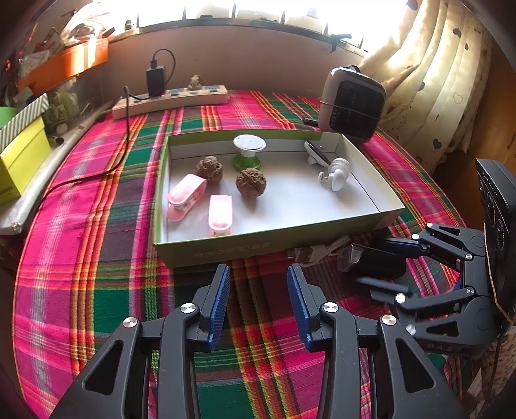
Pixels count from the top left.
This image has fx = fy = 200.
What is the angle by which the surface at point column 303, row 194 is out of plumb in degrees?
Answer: 89 deg
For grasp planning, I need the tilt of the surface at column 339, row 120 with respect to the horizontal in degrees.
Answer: 85 deg
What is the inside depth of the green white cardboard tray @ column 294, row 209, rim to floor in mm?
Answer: 36mm
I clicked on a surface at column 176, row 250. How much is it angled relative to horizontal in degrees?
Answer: 89 deg
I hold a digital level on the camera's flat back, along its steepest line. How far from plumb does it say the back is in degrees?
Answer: 48 deg
